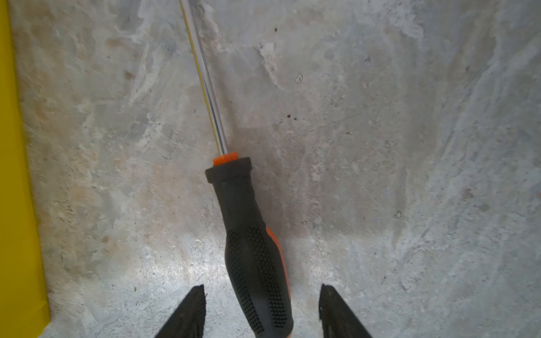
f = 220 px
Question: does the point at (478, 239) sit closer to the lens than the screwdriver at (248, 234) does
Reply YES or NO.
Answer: NO

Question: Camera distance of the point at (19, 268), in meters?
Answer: 0.121 meters

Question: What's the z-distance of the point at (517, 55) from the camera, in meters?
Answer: 0.121 meters

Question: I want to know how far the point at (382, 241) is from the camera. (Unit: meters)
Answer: 0.135 meters

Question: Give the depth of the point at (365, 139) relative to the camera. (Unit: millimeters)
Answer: 127 millimeters

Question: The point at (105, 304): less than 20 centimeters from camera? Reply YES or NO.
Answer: YES

